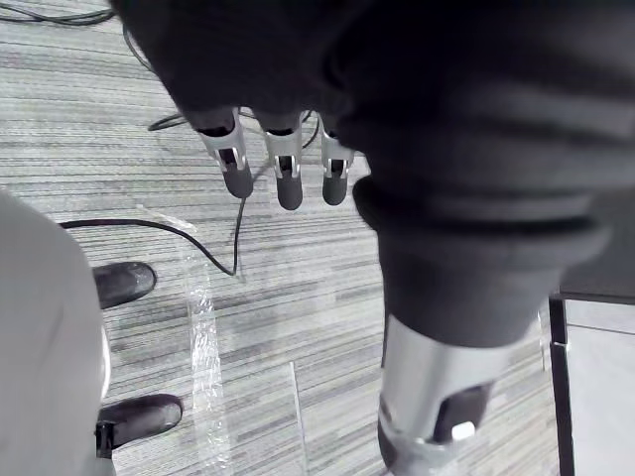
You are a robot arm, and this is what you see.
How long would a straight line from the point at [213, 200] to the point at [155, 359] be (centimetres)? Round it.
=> 31 cm
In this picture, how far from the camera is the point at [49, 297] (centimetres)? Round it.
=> 18 cm
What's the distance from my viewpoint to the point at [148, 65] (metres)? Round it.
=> 0.55 m
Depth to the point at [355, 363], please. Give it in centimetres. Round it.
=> 74 cm
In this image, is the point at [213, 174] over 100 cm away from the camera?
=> Nope
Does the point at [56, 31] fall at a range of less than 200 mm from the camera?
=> Nope
